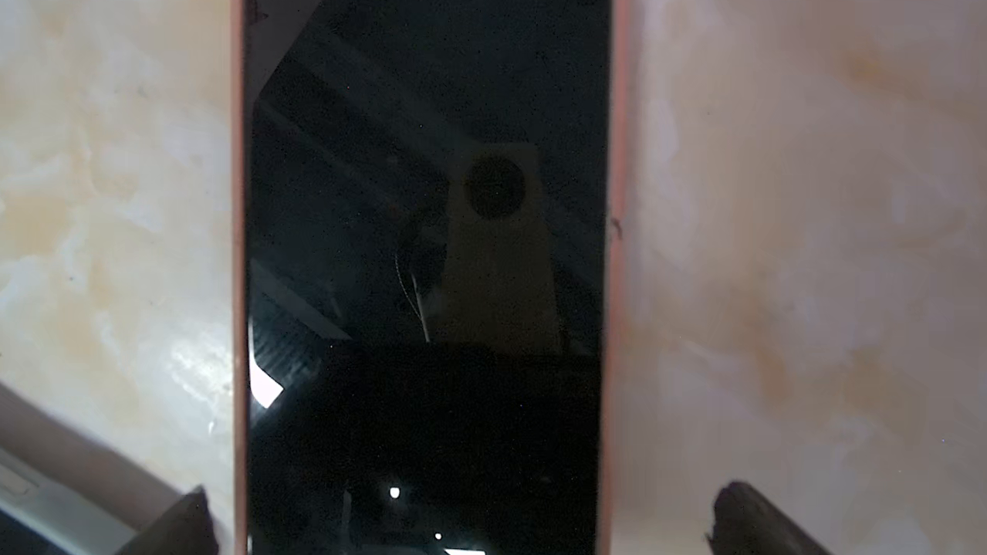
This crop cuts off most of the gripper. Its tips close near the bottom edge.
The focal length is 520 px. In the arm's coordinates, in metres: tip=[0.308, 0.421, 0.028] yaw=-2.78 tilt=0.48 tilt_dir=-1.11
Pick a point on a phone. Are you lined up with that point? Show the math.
Phone: at (430, 1)
Going straight down, the gripper lands at: (472, 493)
Gap right in the picture ≈ -0.008 m
Gap up in the picture ≈ 0.092 m
Picture right, in the arm's axes = (cos(yaw), sin(yaw)) = (cos(-2.78), sin(-2.78)) = (-0.935, -0.354)
Picture up, in the arm's axes = (-sin(yaw), cos(yaw)) = (0.354, -0.935)
Move = gap right × picture right + gap up × picture up = -0.008 × (-0.935, -0.354) + 0.092 × (0.354, -0.935) = (0.040, -0.083) m
Target = tip + move = (0.308, 0.421) + (0.040, -0.083) = (0.348, 0.338) m
Length of the move = √(0.040² + (-0.083)²) = 0.092 m
Lined up (within 0.02 m)? 0.092 ≥ 0.02, so no
